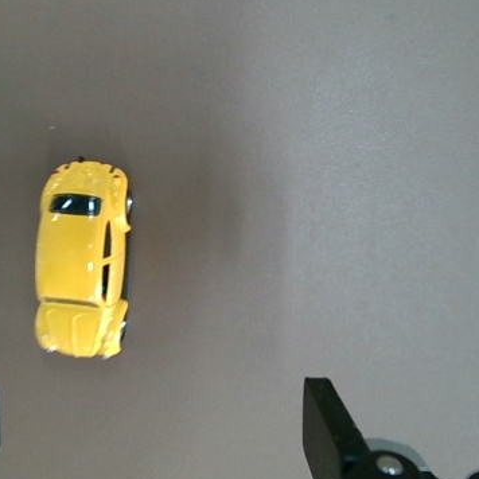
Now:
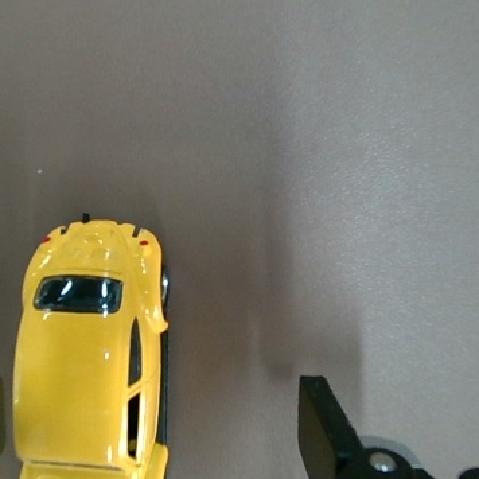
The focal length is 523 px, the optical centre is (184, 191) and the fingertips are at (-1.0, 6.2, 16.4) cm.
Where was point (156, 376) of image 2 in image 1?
[121, 257]
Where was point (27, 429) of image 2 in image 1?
[43, 281]
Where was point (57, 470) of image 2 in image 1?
[60, 306]
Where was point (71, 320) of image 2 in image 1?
[70, 220]
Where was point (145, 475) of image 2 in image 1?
[112, 314]
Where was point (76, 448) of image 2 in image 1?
[71, 291]
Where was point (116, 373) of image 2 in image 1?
[95, 251]
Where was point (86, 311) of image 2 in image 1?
[79, 215]
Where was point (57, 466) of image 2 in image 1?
[60, 303]
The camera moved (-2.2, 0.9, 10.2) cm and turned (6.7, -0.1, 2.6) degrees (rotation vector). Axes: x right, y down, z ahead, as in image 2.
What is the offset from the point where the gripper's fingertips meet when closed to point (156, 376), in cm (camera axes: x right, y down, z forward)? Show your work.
Same point in image 1: (121, 257)
Lens distortion: small
Corrected for the turn = (121, 257) rotated by (-6.7, 0.1, -2.6) degrees = (125, 323)
Parallax in y = 323 - 376 = -53 px
Pixels from centre = 323 - 191 = 132 px
Depth = (focal length · move down - pixels from centre · move ahead) / parallax = (523 · 0.9 - 132 · 10.2) / (-53) = (470.7 - 1346.4) / (-53) = -875.7 / (-53) = 16.5 cm
Right of the camera = (x - centre x) · depth / focal length = (156 - 184) · 16.5 / 523 = -0.9 cm
Down from the camera = (y - centre y) · depth / focal length = (376 - 191) · 16.5 / 523 = 5.8 cm
Offset = (right, down, depth) - fingertips = (-0.9, 5.8, 16.5) - (-1.0, 6.2, 16.4) = (0.1, -0.4, 0.1) cm
Is that point where the fingertips would close? yes
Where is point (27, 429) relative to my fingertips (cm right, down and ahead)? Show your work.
Same point in image 1: (43, 281)
Lens distortion: small
Corrected for the turn = (43, 281) rotated by (-6.7, 0.1, -2.6) degrees = (46, 352)
Parallax in y = 352 - 429 = -77 px
Pixels from centre = 352 - 191 = 161 px
Depth = (focal length · move down - pixels from centre · move ahead) / parallax = (523 · 0.9 - 161 · 10.2) / (-77) = (470.7 - 1642.2) / (-77) = -1171.5 / (-77) = 15.2 cm
Right of the camera = (x - centre x) · depth / focal length = (27 - 184) · 15.2 / 523 = -4.6 cm
Down from the camera = (y - centre y) · depth / focal length = (429 - 191) · 15.2 / 523 = 6.9 cm
Offset = (right, down, depth) - fingertips = (-4.6, 6.9, 15.2) - (-1.0, 6.2, 16.4) = (-3.6, 0.7, -1.2) cm
Is that point where the fingertips would close? maybe
